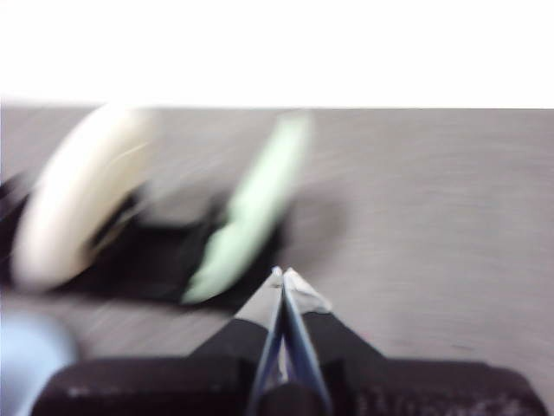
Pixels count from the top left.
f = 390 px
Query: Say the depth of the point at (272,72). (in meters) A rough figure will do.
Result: 0.77m
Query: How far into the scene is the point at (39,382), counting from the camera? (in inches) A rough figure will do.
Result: 14in
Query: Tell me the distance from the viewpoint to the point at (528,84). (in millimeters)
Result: 703mm
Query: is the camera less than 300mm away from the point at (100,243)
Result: no
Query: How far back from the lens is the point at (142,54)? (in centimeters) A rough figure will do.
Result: 79cm
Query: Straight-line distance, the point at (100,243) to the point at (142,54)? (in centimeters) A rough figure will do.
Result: 53cm
